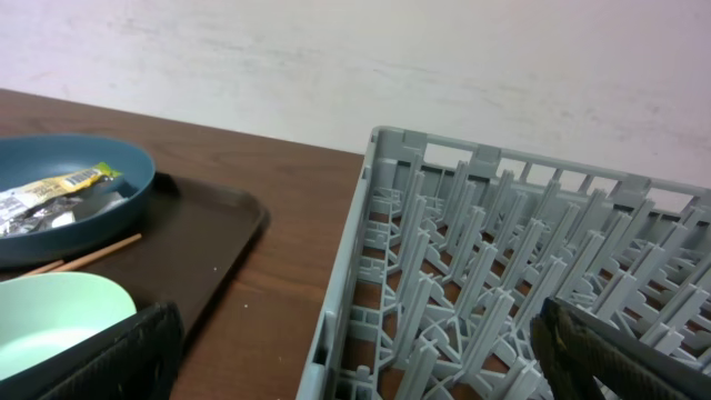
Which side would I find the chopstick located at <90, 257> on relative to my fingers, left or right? left
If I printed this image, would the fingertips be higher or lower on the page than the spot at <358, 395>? higher
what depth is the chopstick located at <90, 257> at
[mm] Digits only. 316
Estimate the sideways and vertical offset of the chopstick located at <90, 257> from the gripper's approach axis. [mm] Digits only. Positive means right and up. -233, -107
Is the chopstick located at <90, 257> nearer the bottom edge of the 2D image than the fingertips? no
